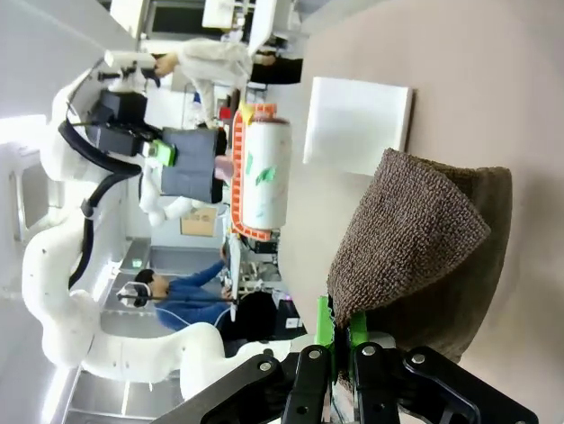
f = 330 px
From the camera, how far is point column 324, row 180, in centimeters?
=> 57.2 centimeters from the camera.
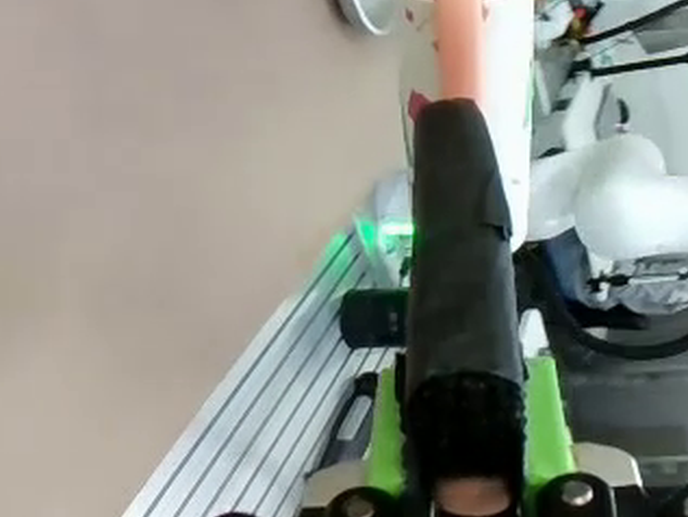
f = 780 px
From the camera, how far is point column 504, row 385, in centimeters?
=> 12.0 centimeters from the camera.
